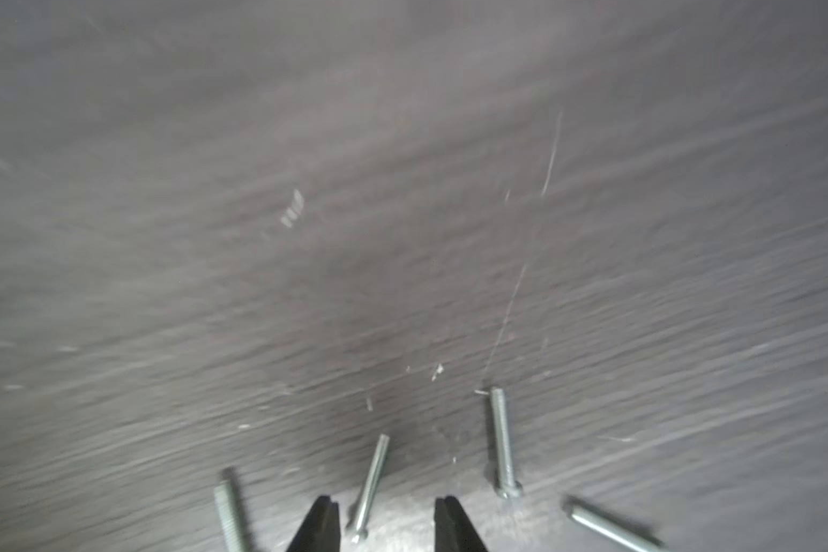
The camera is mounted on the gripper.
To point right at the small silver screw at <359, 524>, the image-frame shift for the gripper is down.
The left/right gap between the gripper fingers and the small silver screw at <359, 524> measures 14 millimetres left.
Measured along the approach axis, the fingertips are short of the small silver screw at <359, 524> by 17 millimetres.
